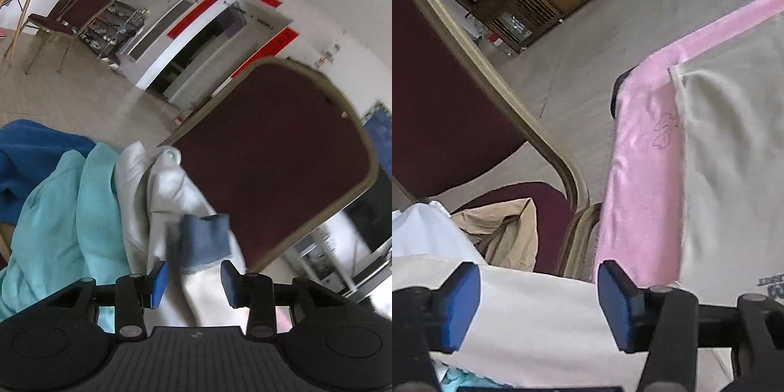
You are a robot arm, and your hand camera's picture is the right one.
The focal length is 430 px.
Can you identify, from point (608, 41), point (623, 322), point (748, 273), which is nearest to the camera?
point (623, 322)

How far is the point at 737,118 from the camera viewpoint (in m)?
0.438

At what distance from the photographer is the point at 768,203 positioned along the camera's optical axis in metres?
0.356

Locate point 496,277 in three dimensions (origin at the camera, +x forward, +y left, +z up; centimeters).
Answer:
(39.9, 8.7, -7.9)

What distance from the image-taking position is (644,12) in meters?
1.666

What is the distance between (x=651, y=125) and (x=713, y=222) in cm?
20.0

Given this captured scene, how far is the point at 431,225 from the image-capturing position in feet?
1.528

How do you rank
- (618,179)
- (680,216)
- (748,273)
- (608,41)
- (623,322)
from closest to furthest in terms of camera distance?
(623,322)
(748,273)
(680,216)
(618,179)
(608,41)

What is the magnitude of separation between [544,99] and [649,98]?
1.355 meters

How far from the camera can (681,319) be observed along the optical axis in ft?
0.275

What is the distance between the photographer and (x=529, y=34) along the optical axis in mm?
2423

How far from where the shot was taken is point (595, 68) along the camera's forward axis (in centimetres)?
170.0

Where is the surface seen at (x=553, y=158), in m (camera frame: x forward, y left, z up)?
(0.570, 0.046, 0.050)

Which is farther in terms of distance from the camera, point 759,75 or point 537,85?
point 537,85

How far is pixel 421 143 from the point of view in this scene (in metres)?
0.645

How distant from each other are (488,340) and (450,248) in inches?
4.64

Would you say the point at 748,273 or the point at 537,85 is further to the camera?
the point at 537,85

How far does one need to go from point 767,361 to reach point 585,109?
1539mm

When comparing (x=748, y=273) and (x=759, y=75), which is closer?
(x=748, y=273)

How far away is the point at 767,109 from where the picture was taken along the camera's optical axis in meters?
0.414

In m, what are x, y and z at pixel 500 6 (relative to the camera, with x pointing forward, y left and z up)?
(2.289, 0.498, 1.109)

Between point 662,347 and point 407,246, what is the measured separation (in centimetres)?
43.8

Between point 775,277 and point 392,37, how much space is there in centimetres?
53.9
